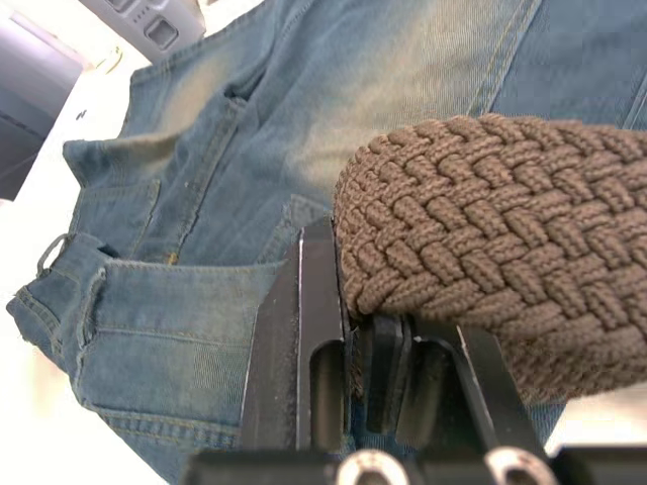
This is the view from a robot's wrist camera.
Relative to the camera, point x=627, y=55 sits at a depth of 7 inches.
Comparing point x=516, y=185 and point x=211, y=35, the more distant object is point x=211, y=35.
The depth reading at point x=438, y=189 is 3 inches.
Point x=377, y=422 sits 3 inches from the camera.
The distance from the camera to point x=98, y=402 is 9 inches.
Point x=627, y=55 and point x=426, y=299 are 7 inches apart.
